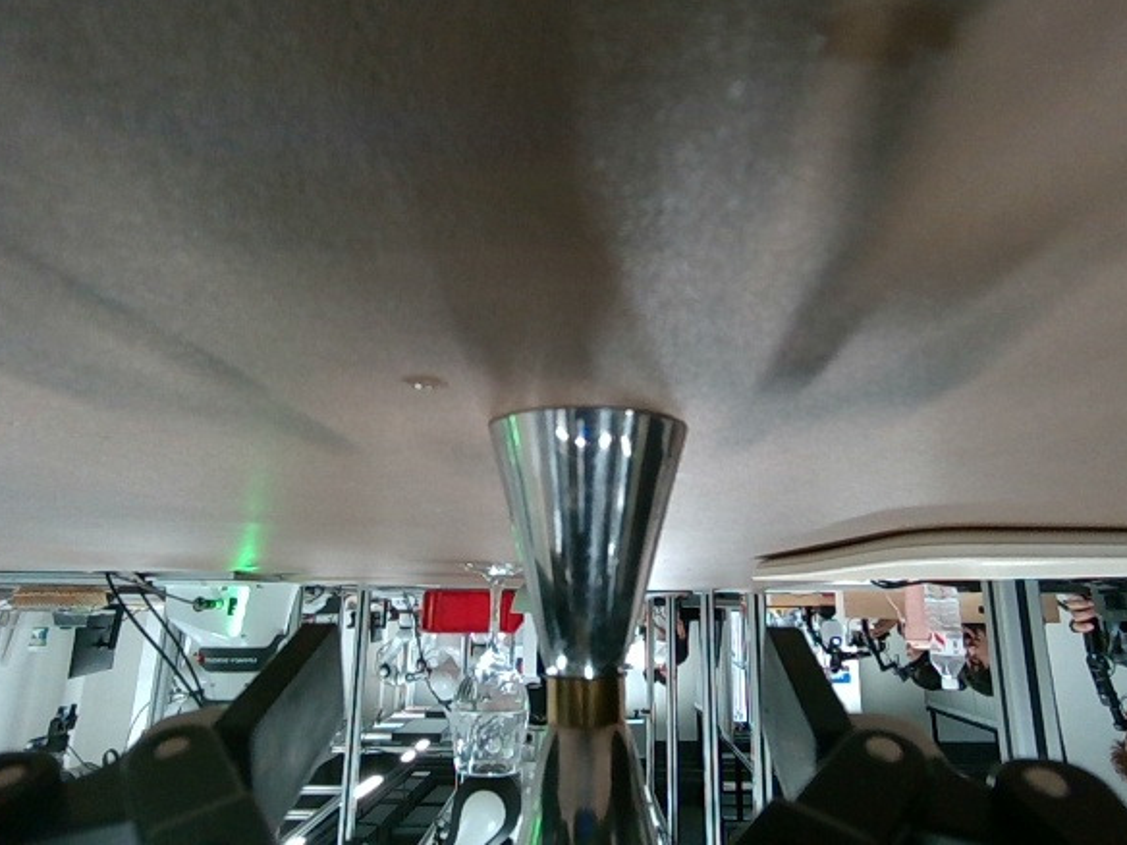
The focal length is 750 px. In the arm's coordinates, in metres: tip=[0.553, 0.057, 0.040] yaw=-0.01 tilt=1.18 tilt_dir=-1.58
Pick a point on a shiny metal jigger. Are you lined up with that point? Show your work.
Shiny metal jigger: at (587, 537)
Where the gripper would land if lowered vertically: (552, 451)
Gap right in the image ≈ 0.009 m
Gap up in the image ≈ 0.032 m (measured in the arm's xy plane; from this camera angle, the point appears below the landing spot)
Image right, in the arm's axes = (cos(yaw), sin(yaw)) = (cos(-0.01), sin(-0.01)) = (1.000, -0.010)
Image up, in the arm's axes = (-sin(yaw), cos(yaw)) = (0.010, 1.000)
Move = gap right × image right + gap up × image up = 0.009 × (1.000, -0.010) + 0.032 × (0.010, 1.000) = (0.009, 0.032) m
Goal = tip + move = (0.553, 0.057) + (0.009, 0.032) = (0.562, 0.089) m
Length of the move = √(0.009² + 0.032²) = 0.033 m
Lined up (within 0.02 m)? 0.033 ≥ 0.02, so no
